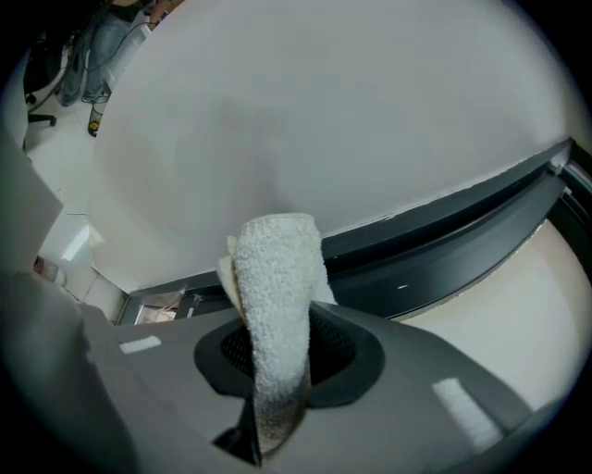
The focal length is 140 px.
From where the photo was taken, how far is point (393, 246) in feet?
0.359

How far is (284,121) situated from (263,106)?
2.1 centimetres

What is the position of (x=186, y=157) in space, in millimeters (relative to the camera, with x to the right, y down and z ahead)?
(-110, -78, 108)

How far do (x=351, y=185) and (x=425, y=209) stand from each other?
7.8 cm

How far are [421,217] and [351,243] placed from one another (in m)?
0.072

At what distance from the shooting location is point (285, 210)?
5.38 inches

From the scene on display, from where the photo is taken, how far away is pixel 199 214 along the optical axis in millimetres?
144

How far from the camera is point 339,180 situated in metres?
0.114

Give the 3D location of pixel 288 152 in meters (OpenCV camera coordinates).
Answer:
(-0.007, -0.069, 0.106)

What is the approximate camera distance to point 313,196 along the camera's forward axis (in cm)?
12.6

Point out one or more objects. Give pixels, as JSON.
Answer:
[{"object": "cloth", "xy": [278, 288]}]

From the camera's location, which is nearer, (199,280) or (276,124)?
(276,124)

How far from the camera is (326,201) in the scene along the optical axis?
0.128 meters

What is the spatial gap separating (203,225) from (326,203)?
147 millimetres

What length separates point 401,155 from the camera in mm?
94

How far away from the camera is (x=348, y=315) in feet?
0.244

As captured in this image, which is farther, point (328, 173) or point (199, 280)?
point (199, 280)

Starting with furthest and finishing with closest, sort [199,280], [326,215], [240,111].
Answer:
[199,280] > [326,215] > [240,111]
